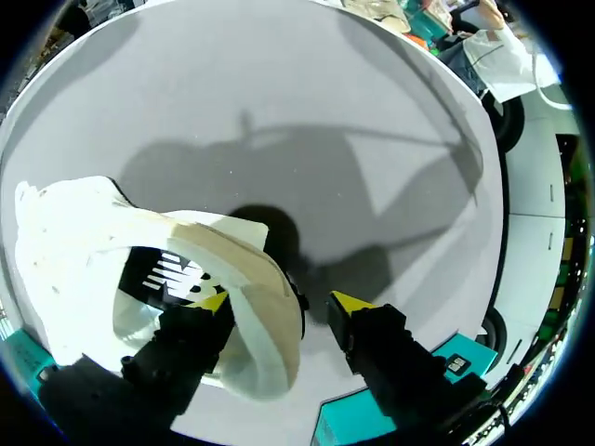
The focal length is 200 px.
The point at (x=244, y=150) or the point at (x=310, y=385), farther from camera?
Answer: point at (x=310, y=385)
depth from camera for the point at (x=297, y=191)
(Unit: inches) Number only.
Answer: 6.5
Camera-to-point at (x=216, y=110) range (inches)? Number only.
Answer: 5.6
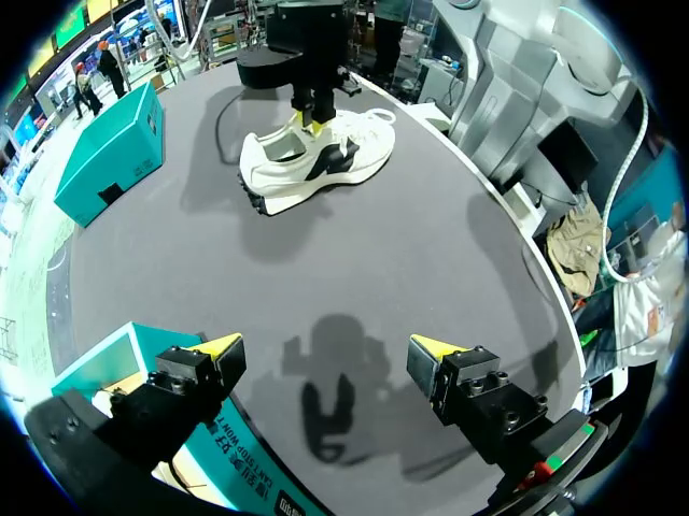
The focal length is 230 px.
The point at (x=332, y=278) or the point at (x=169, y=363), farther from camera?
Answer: point at (x=332, y=278)
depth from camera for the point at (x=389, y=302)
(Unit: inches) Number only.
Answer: 12.1
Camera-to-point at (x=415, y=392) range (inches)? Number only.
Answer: 10.2
